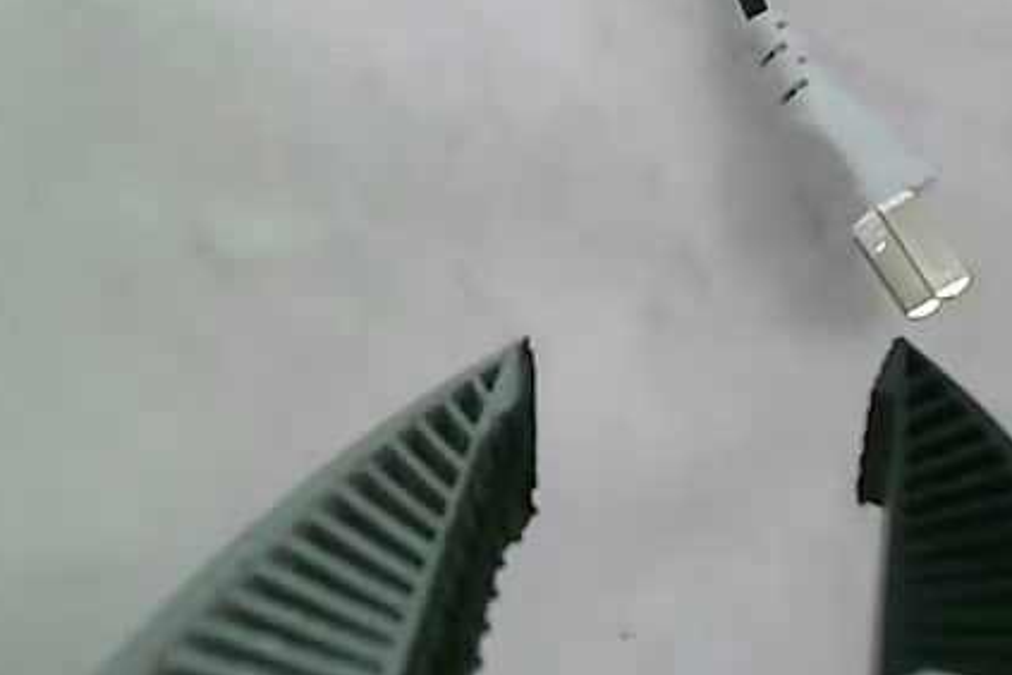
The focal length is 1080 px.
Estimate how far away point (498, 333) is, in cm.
17.8
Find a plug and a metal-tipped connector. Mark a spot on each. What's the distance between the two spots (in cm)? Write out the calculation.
Plug: pixel (862, 171), depth ~ 15.9 cm
Metal-tipped connector: pixel (903, 247), depth ~ 16.0 cm
Difference across the image ~ 1.3 cm
Depth difference = 16.0 - 15.9 = 0.1 cm
Total distance = sqrt(difference across the image**2 + depth difference**2) = sqrt(1.3**2 + 0.1**2) = 1.3 cm
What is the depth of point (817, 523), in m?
0.172
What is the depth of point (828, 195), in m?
0.168
